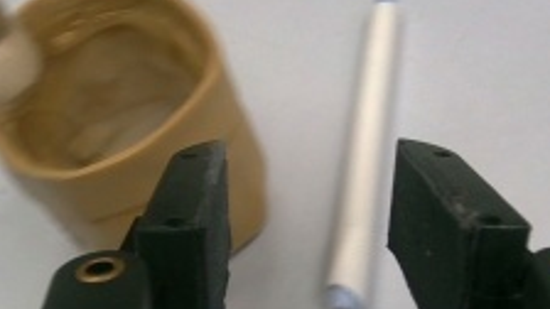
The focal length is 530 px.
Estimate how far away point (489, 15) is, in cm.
23.1
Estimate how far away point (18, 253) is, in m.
0.207
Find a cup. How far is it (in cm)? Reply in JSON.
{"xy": [82, 190], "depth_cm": 12.4}
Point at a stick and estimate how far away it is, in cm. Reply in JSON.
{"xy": [369, 136], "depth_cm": 20.2}
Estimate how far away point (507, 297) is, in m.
0.083
